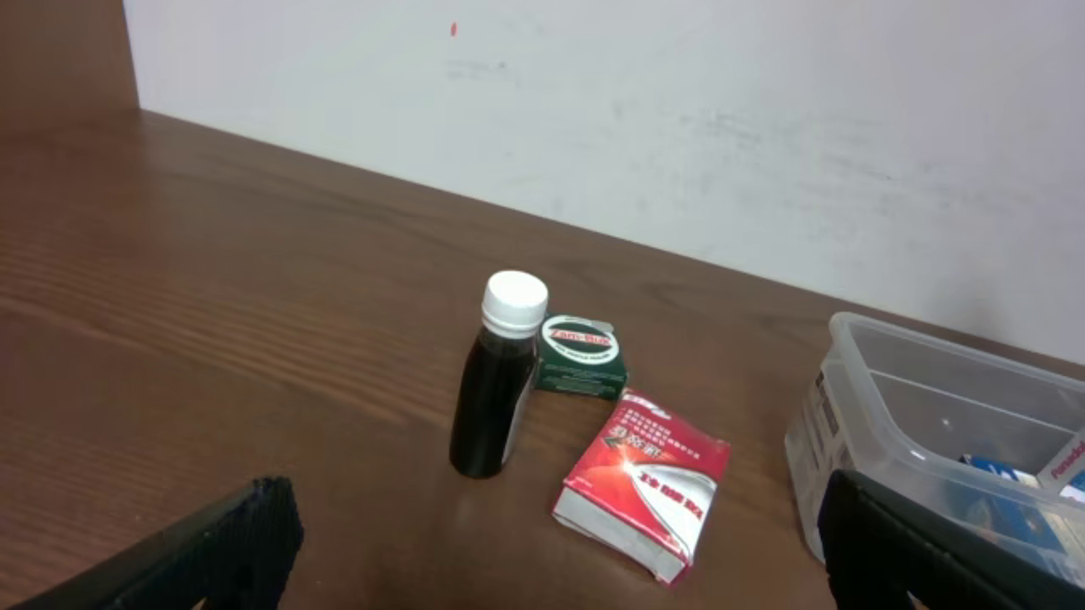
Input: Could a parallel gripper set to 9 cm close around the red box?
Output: Yes
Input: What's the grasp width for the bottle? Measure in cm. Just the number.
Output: 3.4
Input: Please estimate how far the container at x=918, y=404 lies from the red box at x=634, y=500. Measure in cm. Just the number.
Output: 18.8
